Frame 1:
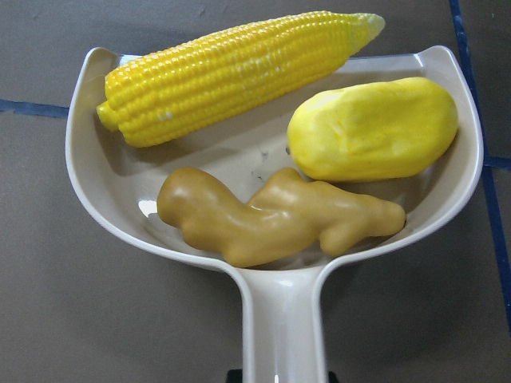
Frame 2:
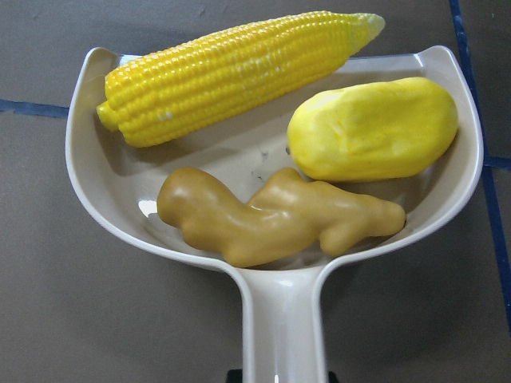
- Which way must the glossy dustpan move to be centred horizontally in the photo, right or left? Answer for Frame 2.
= right
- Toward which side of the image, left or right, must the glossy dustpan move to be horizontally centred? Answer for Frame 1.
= right
